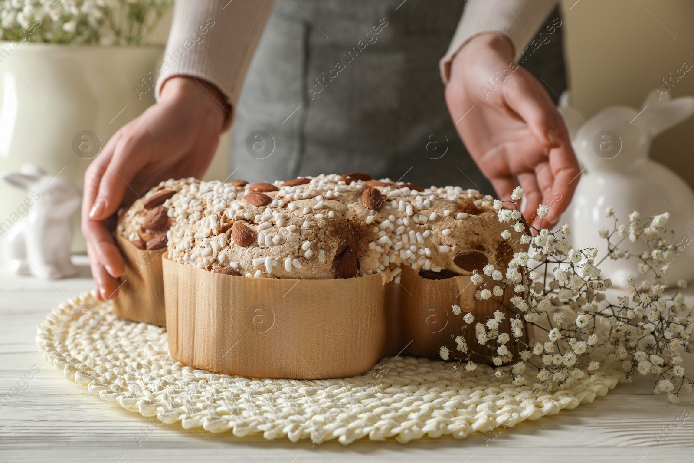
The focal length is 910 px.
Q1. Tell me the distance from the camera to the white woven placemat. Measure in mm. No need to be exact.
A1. 576 mm

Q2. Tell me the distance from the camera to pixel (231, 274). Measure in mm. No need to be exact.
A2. 604 mm

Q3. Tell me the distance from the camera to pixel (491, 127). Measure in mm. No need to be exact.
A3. 806 mm

